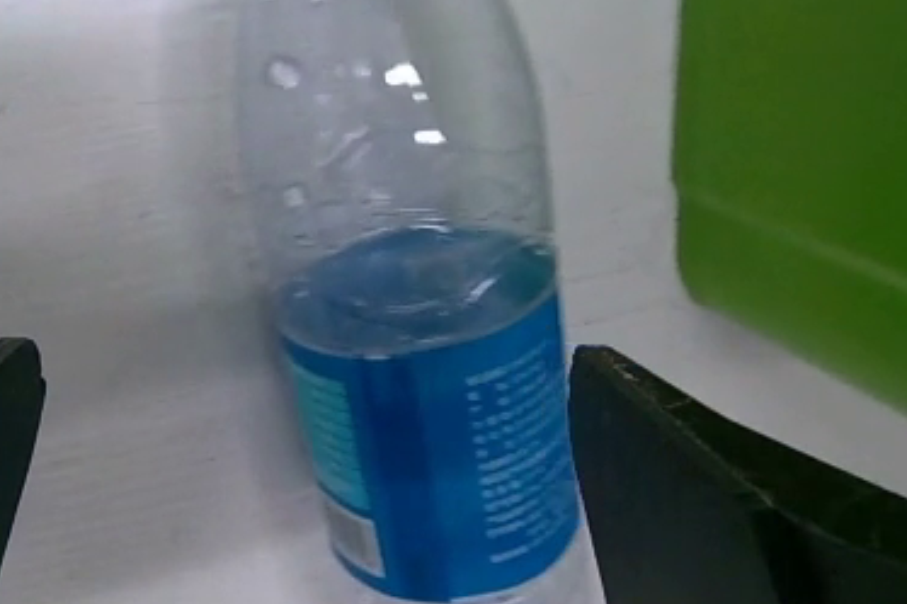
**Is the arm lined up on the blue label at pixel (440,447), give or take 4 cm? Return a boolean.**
False

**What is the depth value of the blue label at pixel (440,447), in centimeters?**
About 19.8 cm

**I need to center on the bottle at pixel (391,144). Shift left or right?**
Right

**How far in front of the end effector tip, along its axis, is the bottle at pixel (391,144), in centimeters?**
About 5.1 cm

